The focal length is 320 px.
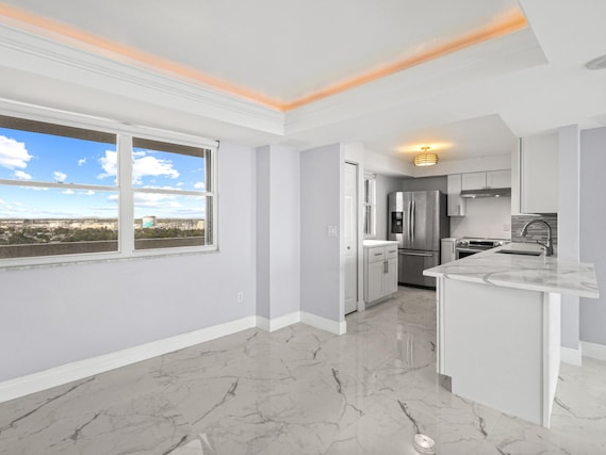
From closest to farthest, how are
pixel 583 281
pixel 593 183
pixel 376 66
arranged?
pixel 583 281 → pixel 376 66 → pixel 593 183

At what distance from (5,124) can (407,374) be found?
12.6 ft

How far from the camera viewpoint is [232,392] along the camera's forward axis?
2487 mm

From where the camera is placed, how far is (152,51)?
2257mm

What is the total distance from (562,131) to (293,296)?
3.31m

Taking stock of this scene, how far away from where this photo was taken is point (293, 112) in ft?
10.8

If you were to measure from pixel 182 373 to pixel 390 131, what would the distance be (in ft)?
9.96

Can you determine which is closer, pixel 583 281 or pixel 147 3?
pixel 147 3

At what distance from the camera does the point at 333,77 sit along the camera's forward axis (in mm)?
2730

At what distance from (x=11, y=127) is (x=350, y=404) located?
3.34 metres

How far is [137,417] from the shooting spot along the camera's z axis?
217 cm

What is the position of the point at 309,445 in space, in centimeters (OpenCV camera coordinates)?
(3, 131, 193)

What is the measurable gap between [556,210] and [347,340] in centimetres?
254

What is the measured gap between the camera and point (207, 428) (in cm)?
206

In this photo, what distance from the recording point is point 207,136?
11.4 ft

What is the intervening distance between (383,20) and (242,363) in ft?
9.60

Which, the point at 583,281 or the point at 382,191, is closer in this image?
the point at 583,281

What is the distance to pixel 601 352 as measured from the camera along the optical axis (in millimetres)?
3229

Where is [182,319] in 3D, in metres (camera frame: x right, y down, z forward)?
(-1.28, 0.97, 3.35)

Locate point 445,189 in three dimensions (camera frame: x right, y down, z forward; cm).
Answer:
(296, -80, 684)

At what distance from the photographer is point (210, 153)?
3.64 m

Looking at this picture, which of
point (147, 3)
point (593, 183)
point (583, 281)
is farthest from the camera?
point (593, 183)

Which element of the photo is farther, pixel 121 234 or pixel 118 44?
pixel 121 234
